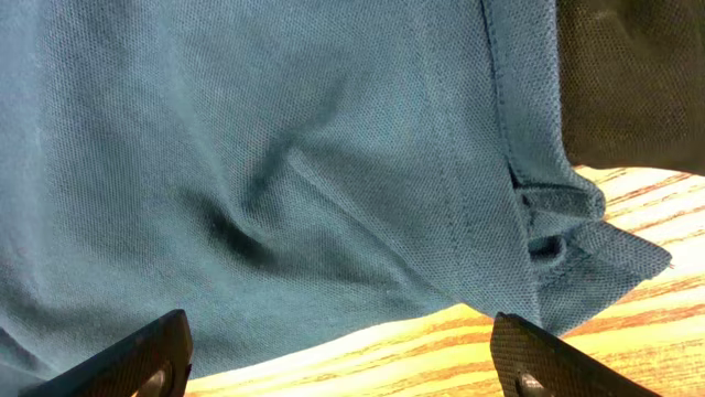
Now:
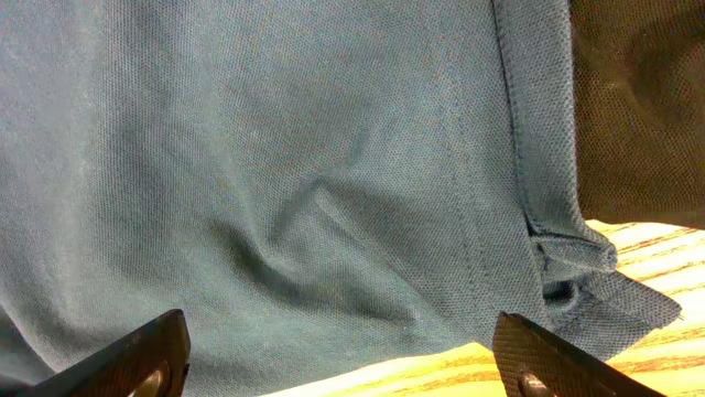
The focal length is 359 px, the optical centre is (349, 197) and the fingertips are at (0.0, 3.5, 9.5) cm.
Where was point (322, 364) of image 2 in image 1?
[305, 333]
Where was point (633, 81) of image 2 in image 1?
[623, 9]
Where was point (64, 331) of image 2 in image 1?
[37, 312]
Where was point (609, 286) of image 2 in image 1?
[597, 237]
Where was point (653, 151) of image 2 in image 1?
[644, 86]
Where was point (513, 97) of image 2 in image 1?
[493, 36]
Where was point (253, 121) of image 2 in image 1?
[217, 78]
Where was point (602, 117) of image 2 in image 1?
[588, 52]
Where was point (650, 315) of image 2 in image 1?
[639, 266]
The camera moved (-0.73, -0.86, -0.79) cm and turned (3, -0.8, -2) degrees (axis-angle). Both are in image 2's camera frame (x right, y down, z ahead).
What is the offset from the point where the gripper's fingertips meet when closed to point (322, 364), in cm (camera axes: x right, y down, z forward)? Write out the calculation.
Match in image 1: (305, 333)
Lens distortion: small
With the camera's turn undone = (305, 333) rotated by (-3, 0.8, 2) degrees = (304, 353)
Parallax in x = 304 - 322 = -18 px
Pixels from centre = 304 - 349 = -45 px
Depth = (focal length * move right - pixels from centre * move ahead) / parallax = (359 * (-0.73) - (-45) * (-0.79)) / (-18) = (-262.07 - 35.55) / (-18) = -297.62 / (-18) = 16.5 cm
Right of the camera = (x - centre x) * depth / focal length = (322 - 349) * 16.5 / 359 = -1.2 cm
Down from the camera = (y - centre y) * depth / focal length = (364 - 197) * 16.5 / 359 = 7.7 cm
Offset = (right, down, depth) - fingertips = (-1.2, 7.7, 16.5) - (0.0, 3.5, 9.5) = (-1.2, 4.2, 7.0) cm
Between the fingers? no
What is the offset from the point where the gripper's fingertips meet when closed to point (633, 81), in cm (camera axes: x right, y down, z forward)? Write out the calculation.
Match in image 1: (623, 9)
Lens distortion: small
With the camera's turn undone = (623, 9) rotated by (-3, 0.8, 2) degrees = (630, 40)
Parallax in y = 40 - 81 = -41 px
Pixels from centre = 40 - 197 = -157 px
Depth = (focal length * move down - pixels from centre * move ahead) / parallax = (359 * (-0.86) - (-157) * (-0.79)) / (-41) = (-308.74 - 124.03) / (-41) = -432.77 / (-41) = 10.6 cm
Right of the camera = (x - centre x) * depth / focal length = (633 - 349) * 10.6 / 359 = 8.4 cm
Down from the camera = (y - centre y) * depth / focal length = (81 - 197) * 10.6 / 359 = -3.4 cm
Offset = (right, down, depth) - fingertips = (8.4, -3.4, 10.6) - (0.0, 3.5, 9.5) = (8.4, -6.9, 1.1) cm
Between the fingers? no
